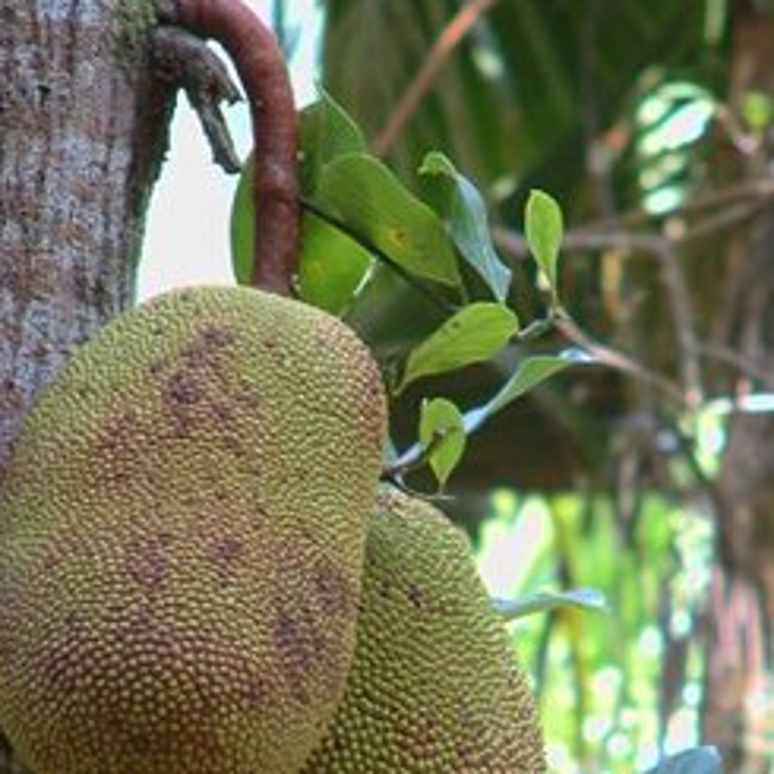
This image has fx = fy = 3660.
Input: the depth at the green leaf at (320, 238)?
1: 1.43 m
2: 2.25 m
Output: 2
